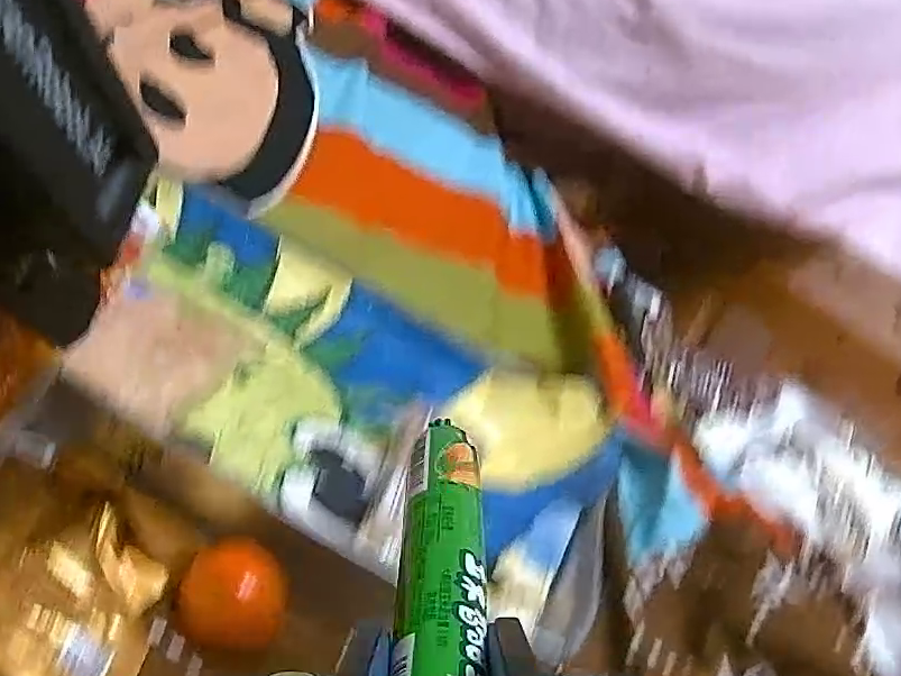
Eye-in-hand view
Operator: gripper aperture needed for the orange?
Robot: ~0.036 metres
Operator: The green snack stick or the orange, farther from camera?
Robot: The orange
